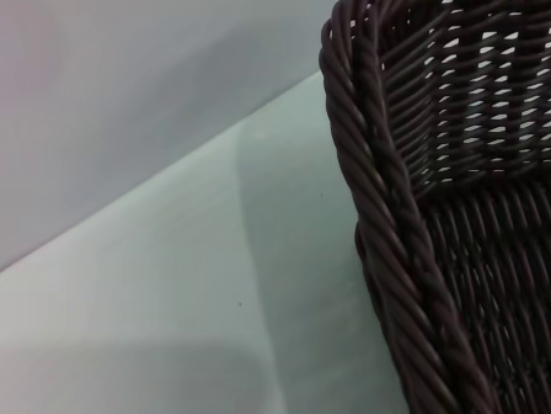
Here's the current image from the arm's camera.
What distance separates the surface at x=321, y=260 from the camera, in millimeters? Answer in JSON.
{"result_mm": 404}
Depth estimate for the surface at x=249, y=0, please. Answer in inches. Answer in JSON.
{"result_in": 13.6}
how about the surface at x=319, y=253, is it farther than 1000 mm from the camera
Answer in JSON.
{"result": false}
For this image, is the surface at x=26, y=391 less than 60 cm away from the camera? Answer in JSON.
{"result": true}
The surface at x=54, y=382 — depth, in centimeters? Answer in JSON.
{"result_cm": 36.1}
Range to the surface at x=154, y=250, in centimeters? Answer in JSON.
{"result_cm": 39.8}
